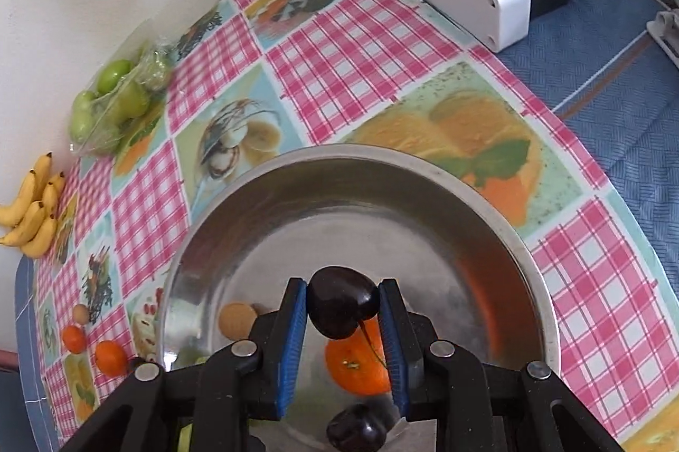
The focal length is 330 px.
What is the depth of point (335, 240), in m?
0.188
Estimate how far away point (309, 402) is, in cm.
16.5
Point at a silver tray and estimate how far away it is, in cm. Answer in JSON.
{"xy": [378, 212], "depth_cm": 17.8}
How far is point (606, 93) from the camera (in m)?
0.141
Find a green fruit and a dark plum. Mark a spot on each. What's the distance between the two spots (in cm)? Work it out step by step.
Green fruit: at (116, 69), depth ≈ 32.2 cm
Dark plum: at (342, 297), depth ≈ 10.9 cm
Difference in the image plane ≈ 35.3 cm
Depth difference = 32.2 − 10.9 = 21.3 cm
Straight-line distance = √(difference in the image plane² + depth difference²) = √(35.3² + 21.3²) = 41.2 cm
